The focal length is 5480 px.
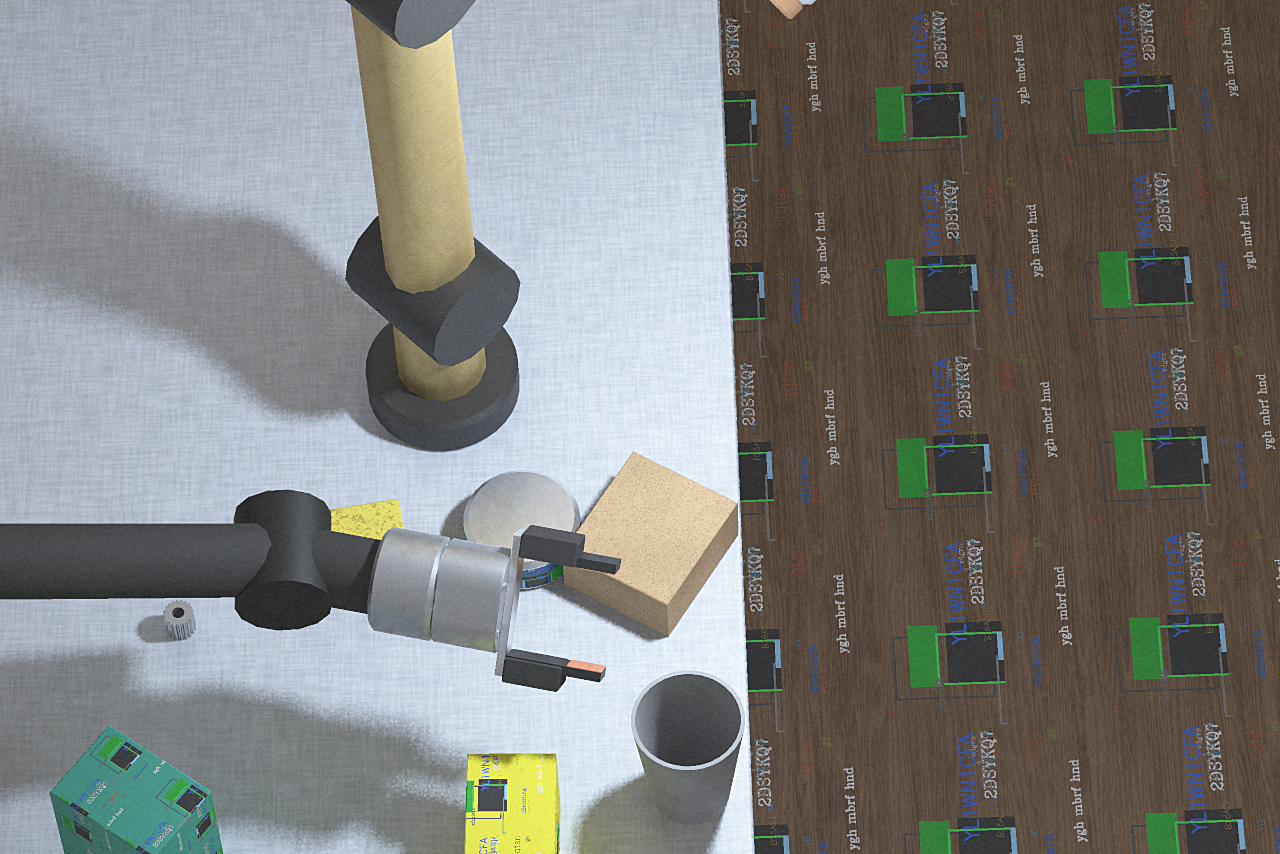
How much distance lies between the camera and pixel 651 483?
3973mm

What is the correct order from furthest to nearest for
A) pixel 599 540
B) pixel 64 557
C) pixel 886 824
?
pixel 886 824, pixel 599 540, pixel 64 557

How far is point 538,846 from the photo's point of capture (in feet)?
12.402

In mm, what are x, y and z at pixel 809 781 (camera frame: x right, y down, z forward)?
(148, 310, 4799)

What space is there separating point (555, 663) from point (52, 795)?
35.7 centimetres

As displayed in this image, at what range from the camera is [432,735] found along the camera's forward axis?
3.918 m

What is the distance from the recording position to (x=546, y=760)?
3816mm

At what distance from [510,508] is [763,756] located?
2.923 ft

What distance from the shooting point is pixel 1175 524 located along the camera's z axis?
4930mm

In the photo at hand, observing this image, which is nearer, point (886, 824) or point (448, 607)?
point (448, 607)

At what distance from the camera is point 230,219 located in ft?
13.661

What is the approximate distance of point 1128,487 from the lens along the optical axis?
4953mm

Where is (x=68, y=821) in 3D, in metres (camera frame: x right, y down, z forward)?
(-0.389, 0.269, 3.733)

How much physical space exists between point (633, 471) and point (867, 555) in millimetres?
969

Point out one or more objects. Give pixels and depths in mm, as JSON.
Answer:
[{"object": "cup", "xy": [688, 743], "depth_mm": 3885}, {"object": "gear", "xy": [179, 620], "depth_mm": 3950}]

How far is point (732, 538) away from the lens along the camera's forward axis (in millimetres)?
3990

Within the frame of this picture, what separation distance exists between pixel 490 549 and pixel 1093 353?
4.479 feet

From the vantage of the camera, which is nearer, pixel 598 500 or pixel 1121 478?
pixel 598 500
